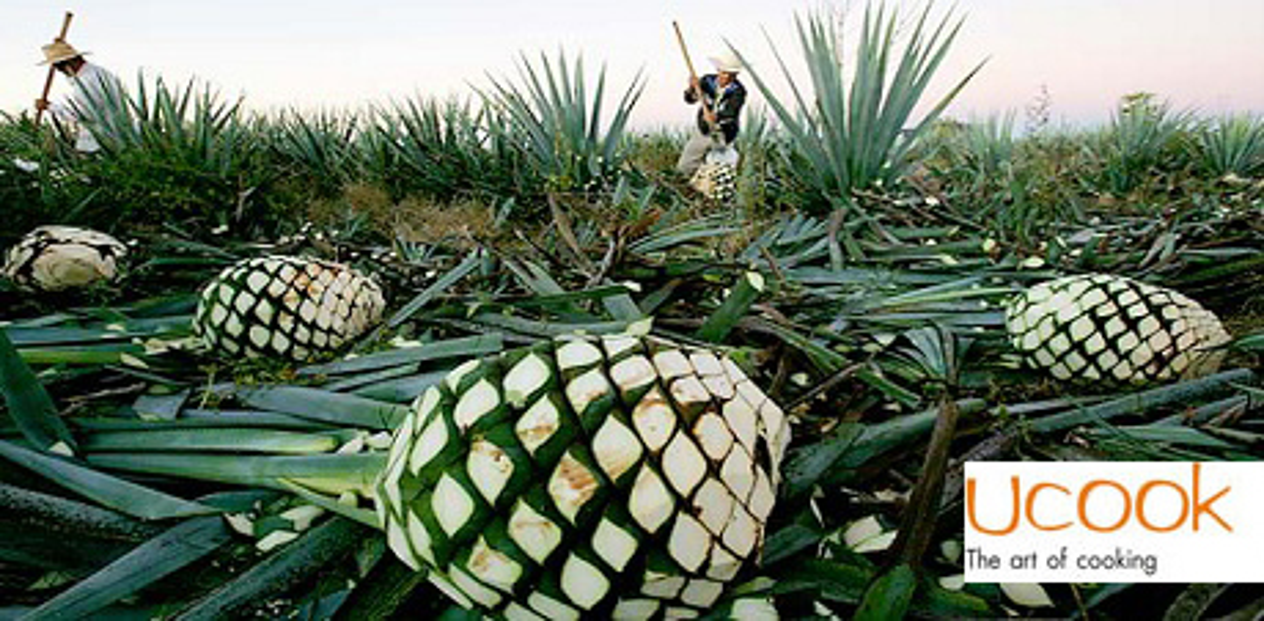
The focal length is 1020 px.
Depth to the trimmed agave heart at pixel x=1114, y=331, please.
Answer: 8.5 ft
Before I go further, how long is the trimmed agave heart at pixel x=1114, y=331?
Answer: 1.9 ft
